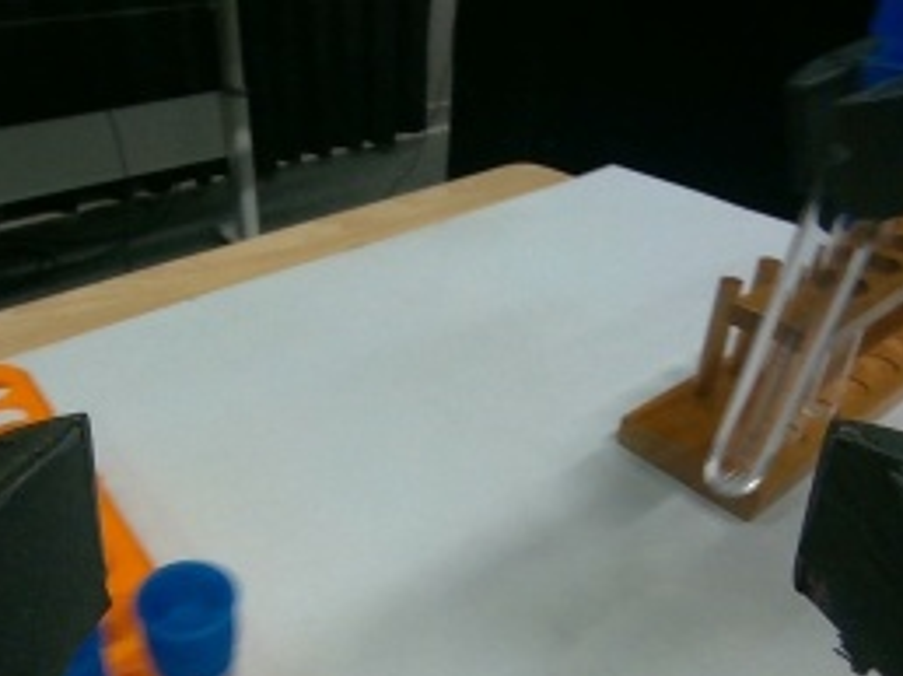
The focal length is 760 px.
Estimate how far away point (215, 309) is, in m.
0.447
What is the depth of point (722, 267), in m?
0.497
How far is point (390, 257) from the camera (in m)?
0.504
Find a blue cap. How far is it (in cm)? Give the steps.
Location: (183, 600)
Edges: (145, 628), (232, 628)
Size in the image = 232 - 145 = 87 px
Physical size ≈ 1.3 cm
Distance = focal length × physical size / size in the image = 760 × 1.3 / 87 = 11.4 cm
